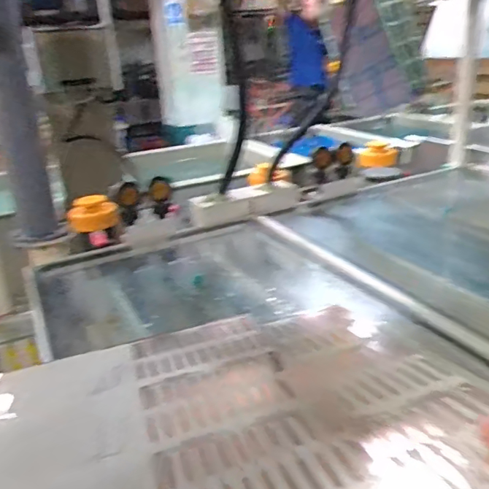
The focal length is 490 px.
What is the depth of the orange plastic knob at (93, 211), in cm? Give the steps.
Edges: (66, 214), (119, 214)
True size ≈ 15.5 cm
Size in pixels = 119 − 66 = 53 px
Depth = focal length × true size / size in pixels = 490 × 15.5 / 53 = 143.3 cm
